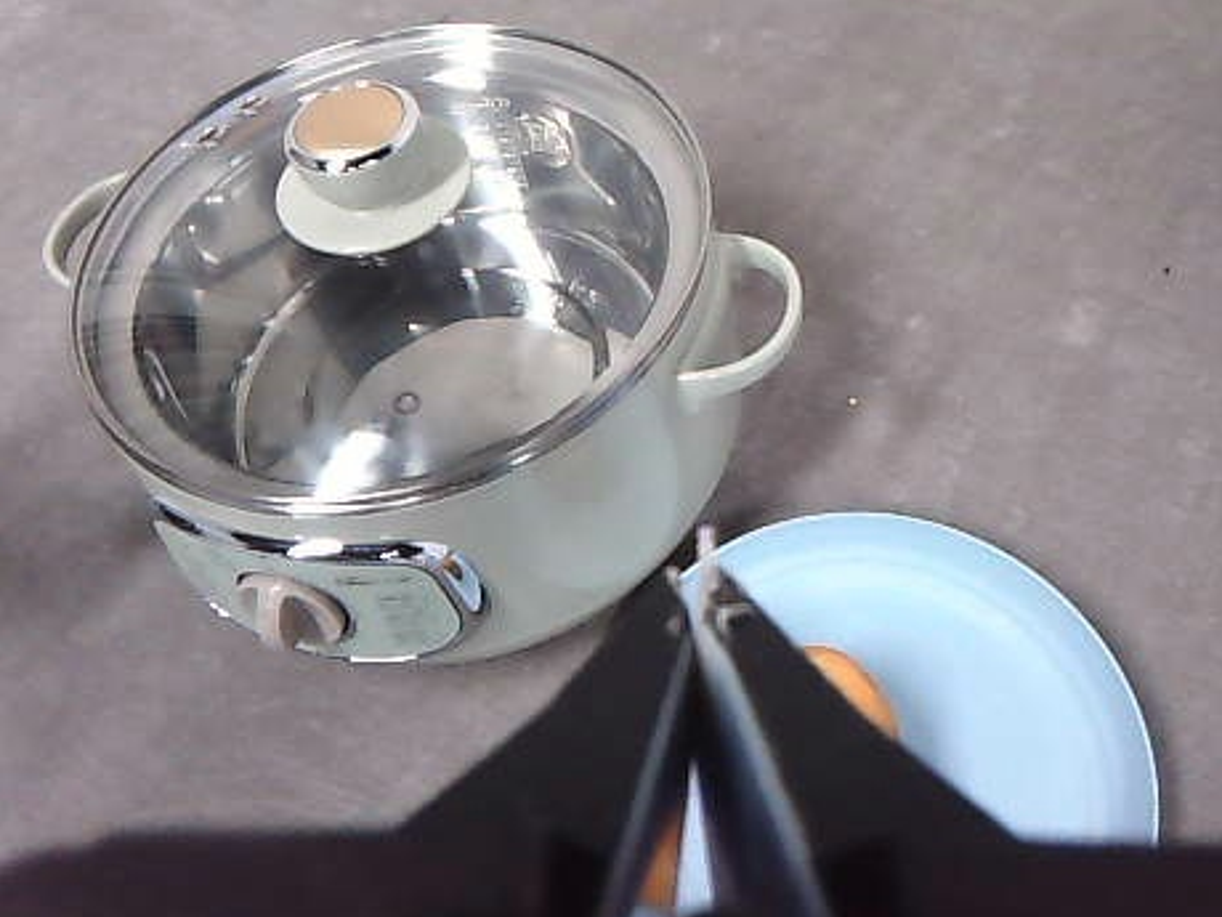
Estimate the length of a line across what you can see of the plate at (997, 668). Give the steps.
Actual size ≈ 16.3 cm
Edges: (818, 516), (1156, 828)
Apparent size = √((1156 - 818)² + (828 - 516)²) = 460 px
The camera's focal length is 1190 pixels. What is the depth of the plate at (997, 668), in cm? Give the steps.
Distance from the camera = focal length × actual size / apparent size = 1190 × 16.3 / 460 = 42.2 cm
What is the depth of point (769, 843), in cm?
8.7
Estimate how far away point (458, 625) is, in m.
0.420
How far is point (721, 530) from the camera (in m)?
0.516
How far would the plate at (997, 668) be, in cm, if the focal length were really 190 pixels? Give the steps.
Distance from the camera = focal length × actual size / apparent size = 190 × 16.3 / 460 = 6.7 cm
